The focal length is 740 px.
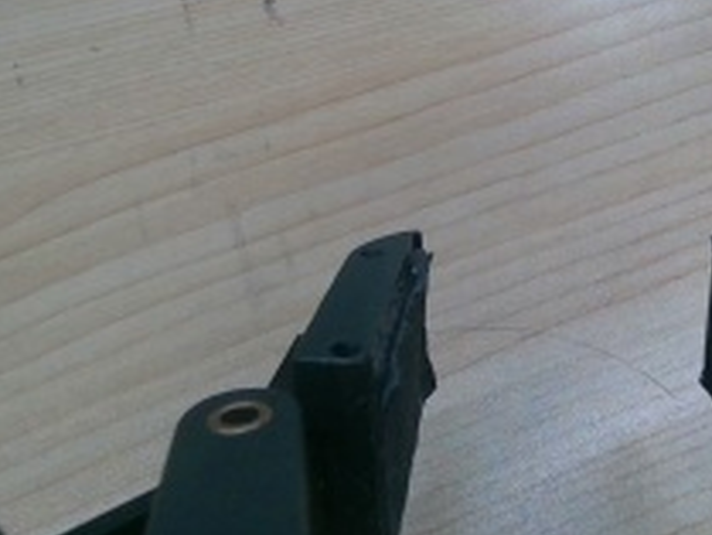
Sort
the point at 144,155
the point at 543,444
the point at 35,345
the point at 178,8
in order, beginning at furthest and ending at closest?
the point at 178,8 → the point at 144,155 → the point at 35,345 → the point at 543,444

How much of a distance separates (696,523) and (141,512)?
0.094 m

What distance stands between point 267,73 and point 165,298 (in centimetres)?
6.3

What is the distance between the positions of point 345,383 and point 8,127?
5.82 inches

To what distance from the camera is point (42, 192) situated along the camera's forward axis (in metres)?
0.179

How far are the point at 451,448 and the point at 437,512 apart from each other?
0.012m

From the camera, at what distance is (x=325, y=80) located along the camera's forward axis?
0.185 meters

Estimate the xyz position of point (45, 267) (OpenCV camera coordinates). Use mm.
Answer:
(-63, 0, 168)

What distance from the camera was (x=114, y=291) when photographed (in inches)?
6.40

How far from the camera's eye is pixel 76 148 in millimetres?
184

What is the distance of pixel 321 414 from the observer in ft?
0.249

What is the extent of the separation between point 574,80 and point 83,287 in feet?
0.391

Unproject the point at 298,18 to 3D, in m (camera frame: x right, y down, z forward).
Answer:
(-0.014, -0.065, 0.197)

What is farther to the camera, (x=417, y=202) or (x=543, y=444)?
(x=417, y=202)

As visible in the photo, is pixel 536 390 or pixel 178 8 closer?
pixel 536 390

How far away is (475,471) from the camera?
0.131 metres

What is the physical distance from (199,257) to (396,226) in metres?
0.042

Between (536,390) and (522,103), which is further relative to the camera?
(522,103)

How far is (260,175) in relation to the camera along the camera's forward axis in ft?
0.565

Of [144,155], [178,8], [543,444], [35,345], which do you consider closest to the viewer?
[543,444]

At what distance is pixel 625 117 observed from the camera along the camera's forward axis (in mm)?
165

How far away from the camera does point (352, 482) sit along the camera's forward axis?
77 mm

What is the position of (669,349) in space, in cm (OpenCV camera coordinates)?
(6.1, 1.6, 13.6)
